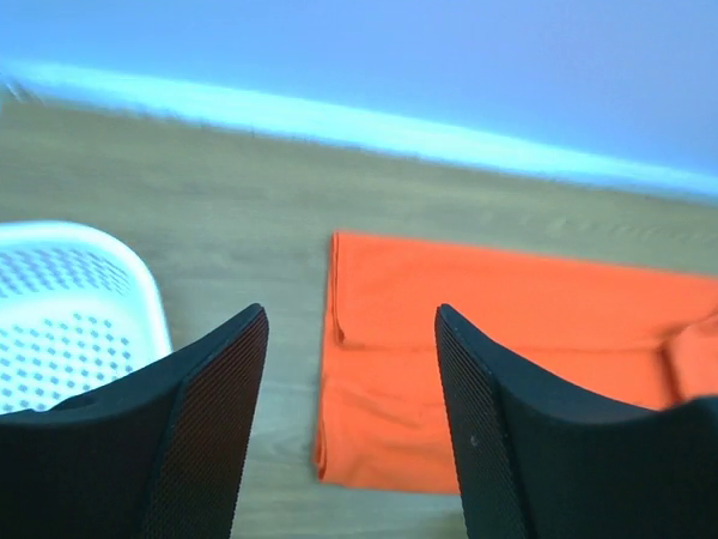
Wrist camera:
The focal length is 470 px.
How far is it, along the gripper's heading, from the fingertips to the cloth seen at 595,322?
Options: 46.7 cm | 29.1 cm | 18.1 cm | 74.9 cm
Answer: 18.1 cm
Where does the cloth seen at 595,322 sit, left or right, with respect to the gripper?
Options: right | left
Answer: right
